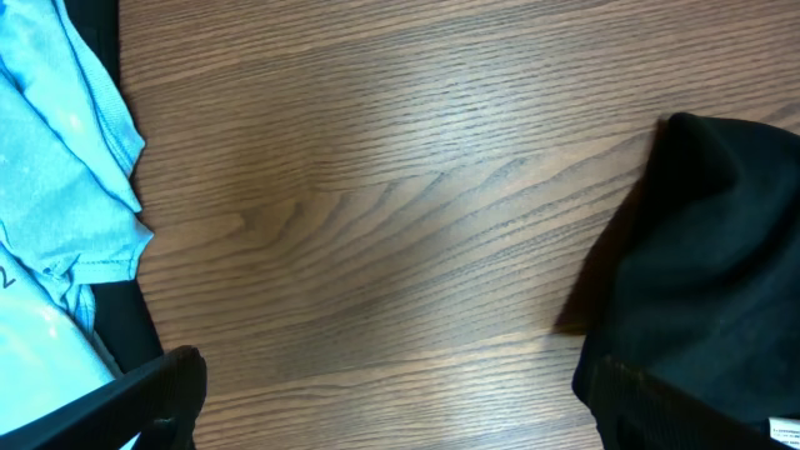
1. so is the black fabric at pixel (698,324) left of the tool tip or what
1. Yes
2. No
2
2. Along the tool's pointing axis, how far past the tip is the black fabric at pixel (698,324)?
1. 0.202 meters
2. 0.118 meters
2
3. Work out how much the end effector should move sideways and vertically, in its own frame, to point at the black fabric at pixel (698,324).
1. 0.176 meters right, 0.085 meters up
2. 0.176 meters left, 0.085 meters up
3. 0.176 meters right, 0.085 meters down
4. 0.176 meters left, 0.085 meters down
3
